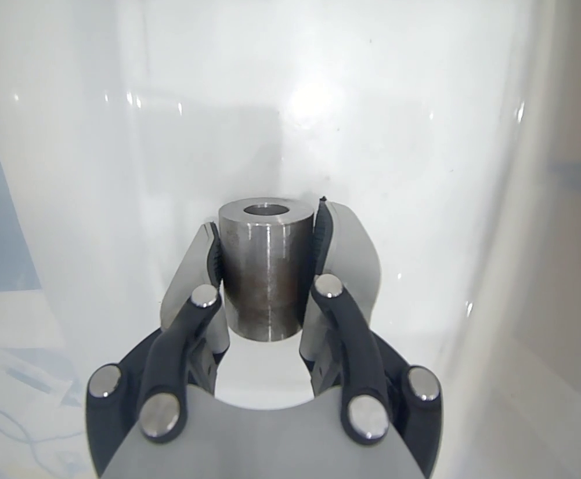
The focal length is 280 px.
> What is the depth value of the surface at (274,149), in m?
0.122
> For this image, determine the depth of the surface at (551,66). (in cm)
10.9
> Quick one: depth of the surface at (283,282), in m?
0.106
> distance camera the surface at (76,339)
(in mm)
159
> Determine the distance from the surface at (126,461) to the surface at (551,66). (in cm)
19.3
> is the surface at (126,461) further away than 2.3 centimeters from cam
Yes.
